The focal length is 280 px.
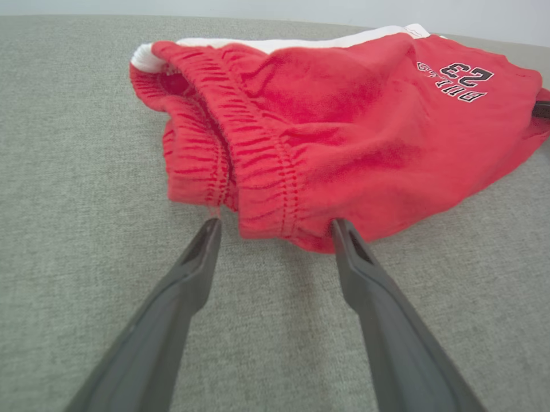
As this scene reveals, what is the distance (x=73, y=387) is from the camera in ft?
0.31

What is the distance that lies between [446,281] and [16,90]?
0.27m

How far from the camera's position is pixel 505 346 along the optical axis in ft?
0.41

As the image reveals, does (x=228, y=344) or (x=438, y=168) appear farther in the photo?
(x=438, y=168)

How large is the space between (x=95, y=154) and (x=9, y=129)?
2.09 inches

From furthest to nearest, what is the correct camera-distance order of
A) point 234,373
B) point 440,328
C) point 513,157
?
point 513,157, point 440,328, point 234,373

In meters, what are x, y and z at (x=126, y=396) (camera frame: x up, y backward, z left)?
(-0.037, -0.053, 0.029)

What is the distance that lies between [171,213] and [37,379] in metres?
0.08

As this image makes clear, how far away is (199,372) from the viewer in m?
0.10

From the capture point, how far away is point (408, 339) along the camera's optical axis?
62mm

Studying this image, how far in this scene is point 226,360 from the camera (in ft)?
0.35

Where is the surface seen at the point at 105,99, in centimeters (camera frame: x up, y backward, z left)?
(6.4, -16.3, 10.2)

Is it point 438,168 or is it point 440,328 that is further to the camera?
point 438,168

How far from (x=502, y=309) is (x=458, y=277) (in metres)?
0.03

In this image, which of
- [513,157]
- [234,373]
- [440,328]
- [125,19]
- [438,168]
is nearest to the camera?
[234,373]

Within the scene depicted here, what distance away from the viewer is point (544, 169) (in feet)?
0.63

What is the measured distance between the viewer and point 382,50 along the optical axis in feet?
0.58

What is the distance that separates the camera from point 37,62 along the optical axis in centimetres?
17.7

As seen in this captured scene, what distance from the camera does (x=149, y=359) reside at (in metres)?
0.06

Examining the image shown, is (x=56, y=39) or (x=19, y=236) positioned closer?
(x=19, y=236)

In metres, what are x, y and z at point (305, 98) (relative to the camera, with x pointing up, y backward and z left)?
(0.050, -0.127, -0.014)

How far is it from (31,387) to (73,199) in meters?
0.07

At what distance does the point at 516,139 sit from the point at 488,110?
0.03m
